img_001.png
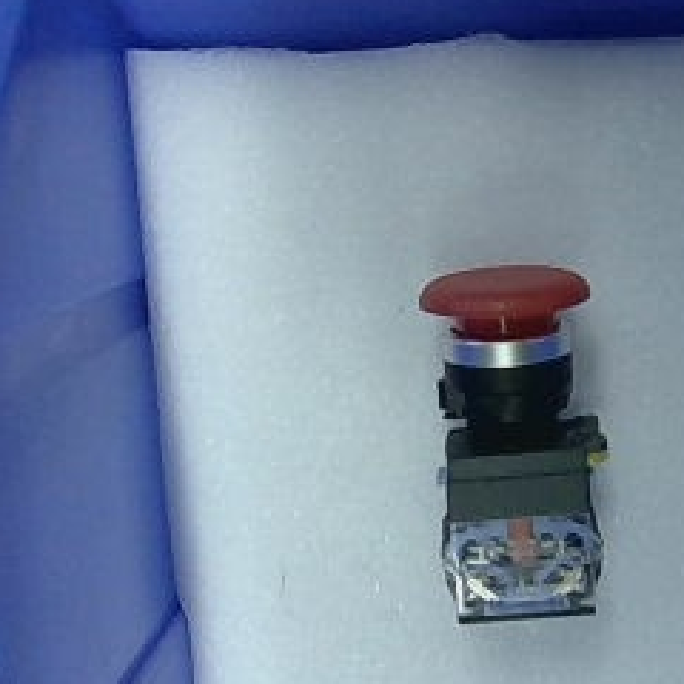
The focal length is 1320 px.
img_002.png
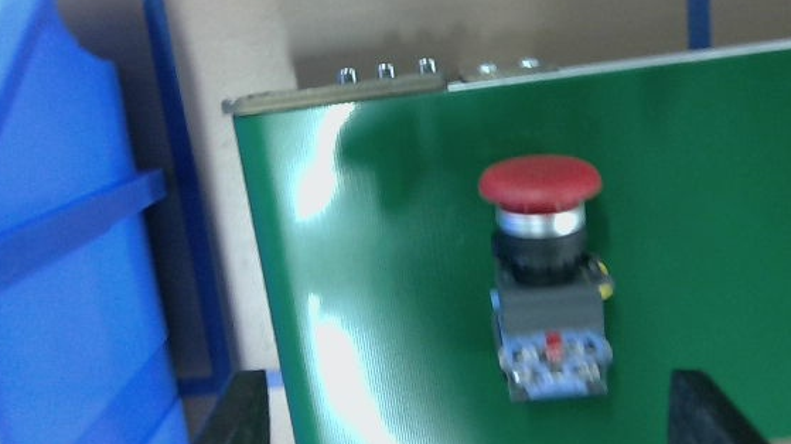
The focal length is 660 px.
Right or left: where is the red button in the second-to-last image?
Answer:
right
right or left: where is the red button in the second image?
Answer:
right
